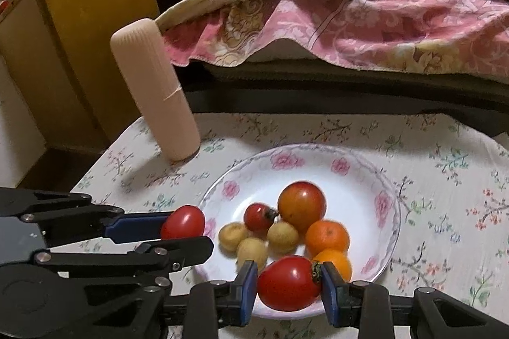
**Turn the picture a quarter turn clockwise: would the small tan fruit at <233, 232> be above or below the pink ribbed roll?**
below

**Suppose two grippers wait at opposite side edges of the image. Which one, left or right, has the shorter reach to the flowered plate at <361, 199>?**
right

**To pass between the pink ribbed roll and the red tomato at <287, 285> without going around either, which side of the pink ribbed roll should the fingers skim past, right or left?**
right

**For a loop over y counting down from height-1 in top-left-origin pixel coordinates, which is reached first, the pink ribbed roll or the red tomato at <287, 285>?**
the red tomato

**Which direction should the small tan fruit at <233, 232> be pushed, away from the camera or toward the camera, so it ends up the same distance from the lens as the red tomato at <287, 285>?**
toward the camera

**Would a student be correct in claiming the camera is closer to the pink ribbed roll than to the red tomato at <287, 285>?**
no

